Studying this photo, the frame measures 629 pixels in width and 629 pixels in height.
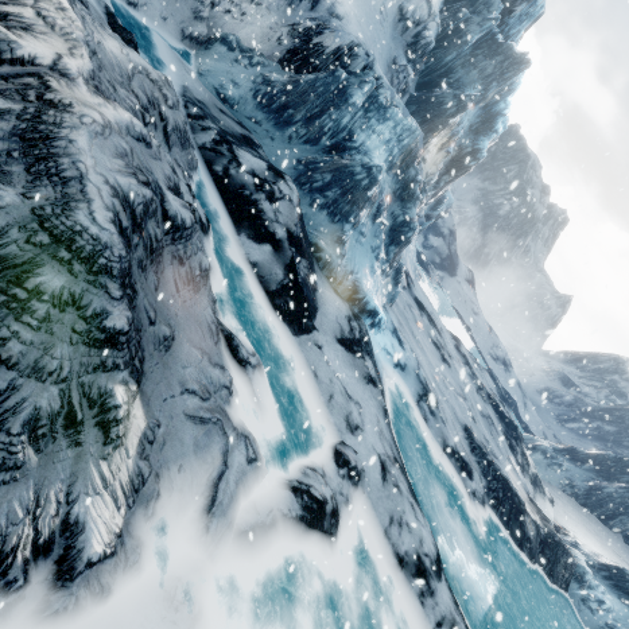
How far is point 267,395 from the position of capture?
831 centimetres

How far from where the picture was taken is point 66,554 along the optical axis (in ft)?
12.4

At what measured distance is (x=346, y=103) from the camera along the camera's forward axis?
1611cm

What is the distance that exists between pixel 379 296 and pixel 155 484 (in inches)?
581

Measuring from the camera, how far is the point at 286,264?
10.9 metres

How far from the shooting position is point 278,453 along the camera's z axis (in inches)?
317

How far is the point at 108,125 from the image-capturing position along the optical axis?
5.02 m

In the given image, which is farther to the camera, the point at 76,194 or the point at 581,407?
the point at 581,407

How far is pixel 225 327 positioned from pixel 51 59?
4802 millimetres

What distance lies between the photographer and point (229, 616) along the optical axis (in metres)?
5.50

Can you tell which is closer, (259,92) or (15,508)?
(15,508)

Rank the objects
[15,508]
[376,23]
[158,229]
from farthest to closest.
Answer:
[376,23], [158,229], [15,508]

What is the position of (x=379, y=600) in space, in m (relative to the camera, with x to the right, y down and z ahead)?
(1.15, 5.30, 8.59)

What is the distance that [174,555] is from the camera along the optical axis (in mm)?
5073

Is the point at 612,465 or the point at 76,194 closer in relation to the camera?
the point at 76,194

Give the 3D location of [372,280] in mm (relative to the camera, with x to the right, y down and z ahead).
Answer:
(2254, -1420, 17682)

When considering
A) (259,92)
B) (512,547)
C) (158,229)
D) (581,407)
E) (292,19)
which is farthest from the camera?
(581,407)

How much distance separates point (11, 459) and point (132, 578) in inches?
76.9

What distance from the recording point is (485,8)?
29541mm

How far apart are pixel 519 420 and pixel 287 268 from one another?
52808mm

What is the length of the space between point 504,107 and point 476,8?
7351 mm

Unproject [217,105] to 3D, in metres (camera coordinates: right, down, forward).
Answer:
(-3.19, -6.81, 13.36)

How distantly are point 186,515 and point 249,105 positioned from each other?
46.2 feet
